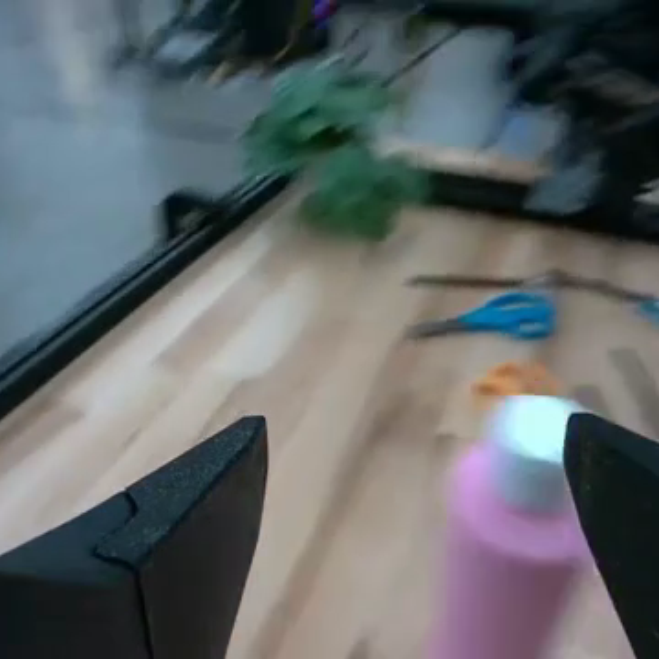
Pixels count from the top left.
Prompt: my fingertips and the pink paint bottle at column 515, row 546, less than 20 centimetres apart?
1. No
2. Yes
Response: 2.

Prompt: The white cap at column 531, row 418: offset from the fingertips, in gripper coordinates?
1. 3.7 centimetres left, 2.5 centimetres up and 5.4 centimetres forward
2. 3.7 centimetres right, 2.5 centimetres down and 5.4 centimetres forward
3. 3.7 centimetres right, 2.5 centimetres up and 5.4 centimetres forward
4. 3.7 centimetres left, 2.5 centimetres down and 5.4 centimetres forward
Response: 2.

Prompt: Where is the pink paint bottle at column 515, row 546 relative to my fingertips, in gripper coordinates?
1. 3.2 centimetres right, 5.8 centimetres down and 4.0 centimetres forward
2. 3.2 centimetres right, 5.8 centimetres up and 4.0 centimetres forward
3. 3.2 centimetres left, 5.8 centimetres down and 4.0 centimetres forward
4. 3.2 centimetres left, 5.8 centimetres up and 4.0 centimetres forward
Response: 1.

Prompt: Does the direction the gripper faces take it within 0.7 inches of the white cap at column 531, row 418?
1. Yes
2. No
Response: 2.

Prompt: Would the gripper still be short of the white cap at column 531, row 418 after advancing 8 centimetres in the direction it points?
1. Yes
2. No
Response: 2.

